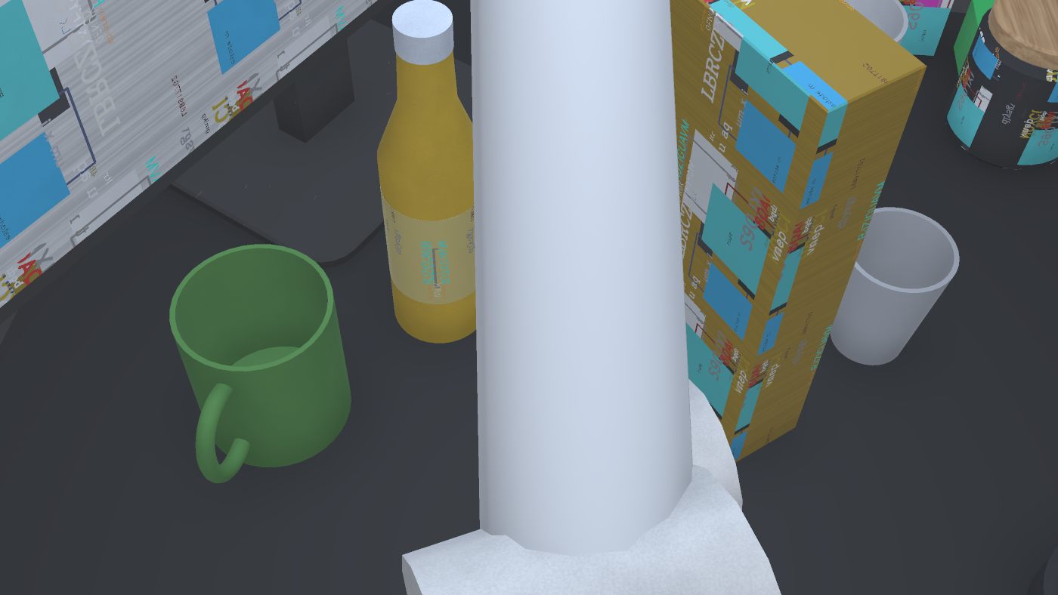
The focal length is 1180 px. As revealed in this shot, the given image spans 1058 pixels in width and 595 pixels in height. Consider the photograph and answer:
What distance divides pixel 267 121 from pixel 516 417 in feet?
1.903

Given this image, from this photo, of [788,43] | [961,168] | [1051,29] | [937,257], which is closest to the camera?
[788,43]

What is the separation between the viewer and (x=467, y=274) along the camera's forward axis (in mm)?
704

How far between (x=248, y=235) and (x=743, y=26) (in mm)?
415

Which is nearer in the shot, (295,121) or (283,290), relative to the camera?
(283,290)

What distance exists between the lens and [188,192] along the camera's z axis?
2.662 feet

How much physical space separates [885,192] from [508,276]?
0.565m

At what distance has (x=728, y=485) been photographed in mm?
537

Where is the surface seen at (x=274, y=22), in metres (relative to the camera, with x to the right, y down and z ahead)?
(-0.158, -0.171, 0.733)

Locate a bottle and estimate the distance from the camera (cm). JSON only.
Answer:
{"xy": [428, 181], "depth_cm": 63.5}

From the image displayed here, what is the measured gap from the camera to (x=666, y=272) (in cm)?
34.0

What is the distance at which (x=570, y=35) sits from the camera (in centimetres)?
34.1

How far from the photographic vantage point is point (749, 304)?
58.8 cm

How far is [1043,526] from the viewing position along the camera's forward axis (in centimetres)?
67.4

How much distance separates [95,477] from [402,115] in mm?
278

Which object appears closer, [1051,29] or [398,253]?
[398,253]

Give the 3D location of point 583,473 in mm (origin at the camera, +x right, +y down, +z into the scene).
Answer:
(15, 47, 319)

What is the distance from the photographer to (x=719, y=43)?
51.6cm
